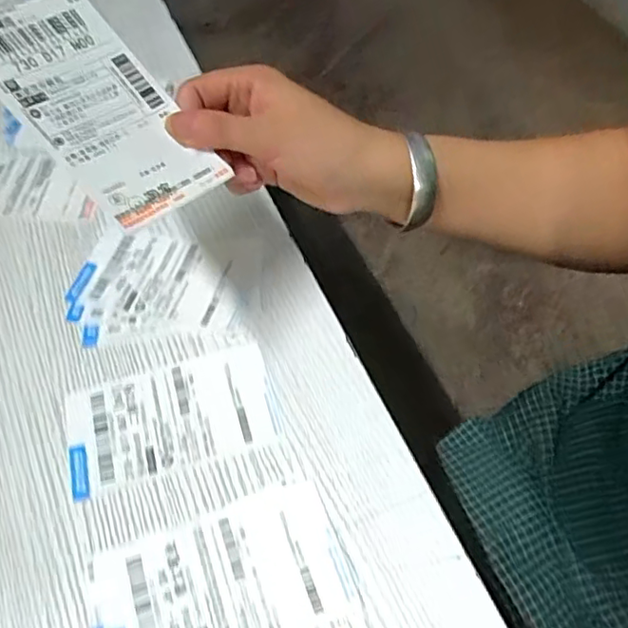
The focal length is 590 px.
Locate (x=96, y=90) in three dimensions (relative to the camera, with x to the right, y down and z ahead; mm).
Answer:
(-112, -114, 320)

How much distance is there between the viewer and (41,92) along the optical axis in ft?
1.001

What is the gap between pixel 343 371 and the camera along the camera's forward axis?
1.259 feet

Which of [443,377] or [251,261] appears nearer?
[251,261]

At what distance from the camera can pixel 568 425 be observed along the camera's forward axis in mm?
412

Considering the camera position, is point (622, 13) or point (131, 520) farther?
point (622, 13)

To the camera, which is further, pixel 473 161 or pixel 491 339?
pixel 491 339

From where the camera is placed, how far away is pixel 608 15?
1510 millimetres

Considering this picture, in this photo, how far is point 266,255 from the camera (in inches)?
17.55

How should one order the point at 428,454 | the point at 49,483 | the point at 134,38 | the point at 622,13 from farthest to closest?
the point at 622,13 → the point at 428,454 → the point at 134,38 → the point at 49,483

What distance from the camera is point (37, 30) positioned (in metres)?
0.316

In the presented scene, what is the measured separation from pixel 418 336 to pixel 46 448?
88.4 cm

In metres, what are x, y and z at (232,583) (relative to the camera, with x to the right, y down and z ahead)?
(-0.044, 0.146, 0.309)

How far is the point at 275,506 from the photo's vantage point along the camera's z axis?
0.330 m

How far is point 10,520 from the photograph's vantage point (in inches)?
13.28

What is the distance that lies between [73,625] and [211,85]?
0.976 feet

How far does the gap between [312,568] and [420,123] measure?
153.2 cm

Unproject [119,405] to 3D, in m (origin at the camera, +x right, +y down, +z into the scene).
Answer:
(-0.124, 0.059, 0.377)

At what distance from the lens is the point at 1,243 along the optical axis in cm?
46.8

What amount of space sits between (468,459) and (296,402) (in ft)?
0.491

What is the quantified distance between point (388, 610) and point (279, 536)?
70 millimetres

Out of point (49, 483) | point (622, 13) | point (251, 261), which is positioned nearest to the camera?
point (49, 483)

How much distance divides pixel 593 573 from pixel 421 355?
0.817m
